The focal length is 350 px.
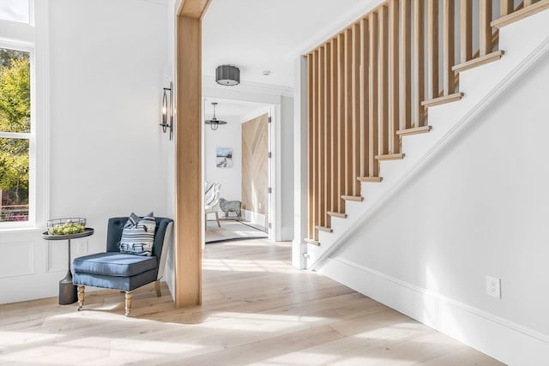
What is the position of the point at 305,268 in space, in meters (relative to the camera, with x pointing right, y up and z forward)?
(0.36, -0.99, 4.04)

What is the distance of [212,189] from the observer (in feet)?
24.3

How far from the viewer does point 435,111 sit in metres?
2.29

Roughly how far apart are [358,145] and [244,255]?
7.58ft

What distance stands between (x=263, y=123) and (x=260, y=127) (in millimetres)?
202

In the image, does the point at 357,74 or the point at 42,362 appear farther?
the point at 357,74

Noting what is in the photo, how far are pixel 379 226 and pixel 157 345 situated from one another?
1.99 m

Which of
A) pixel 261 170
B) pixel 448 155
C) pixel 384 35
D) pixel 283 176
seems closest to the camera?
pixel 448 155

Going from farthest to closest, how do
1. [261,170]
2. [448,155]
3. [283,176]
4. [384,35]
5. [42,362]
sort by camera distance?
[261,170], [283,176], [384,35], [448,155], [42,362]

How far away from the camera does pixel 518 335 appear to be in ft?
6.49

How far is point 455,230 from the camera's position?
2375 mm

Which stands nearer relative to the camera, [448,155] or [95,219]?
[448,155]

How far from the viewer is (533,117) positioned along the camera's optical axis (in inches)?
75.0

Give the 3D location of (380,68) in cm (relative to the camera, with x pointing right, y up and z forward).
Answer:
(91, 99, 301)

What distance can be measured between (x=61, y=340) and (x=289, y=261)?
8.75 feet

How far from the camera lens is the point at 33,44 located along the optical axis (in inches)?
121

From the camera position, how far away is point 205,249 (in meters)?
5.19

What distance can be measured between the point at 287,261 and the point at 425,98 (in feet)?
8.37

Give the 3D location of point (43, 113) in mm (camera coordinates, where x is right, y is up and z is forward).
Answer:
(-2048, 615, 3094)

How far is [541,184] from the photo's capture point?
1.87 metres

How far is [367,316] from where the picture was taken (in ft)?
8.87

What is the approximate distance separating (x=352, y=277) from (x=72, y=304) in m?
2.48
